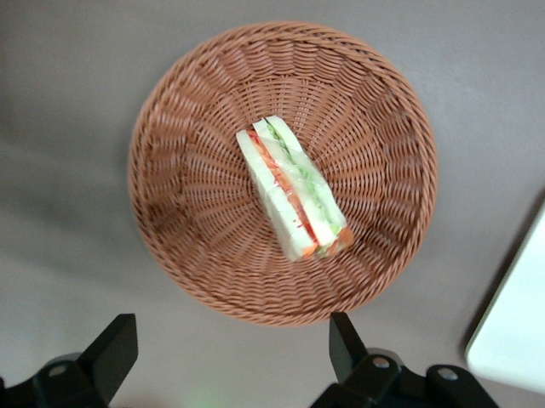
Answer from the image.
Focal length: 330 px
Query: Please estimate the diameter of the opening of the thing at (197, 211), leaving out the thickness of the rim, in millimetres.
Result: 272mm
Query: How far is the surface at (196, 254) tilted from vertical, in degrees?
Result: 27 deg
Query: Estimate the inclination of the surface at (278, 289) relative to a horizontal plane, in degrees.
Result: 57 deg
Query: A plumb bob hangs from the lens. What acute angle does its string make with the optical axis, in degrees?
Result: 16 deg
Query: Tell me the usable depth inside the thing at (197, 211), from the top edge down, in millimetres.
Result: 45mm
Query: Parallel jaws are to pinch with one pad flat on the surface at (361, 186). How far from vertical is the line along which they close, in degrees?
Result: 3 deg
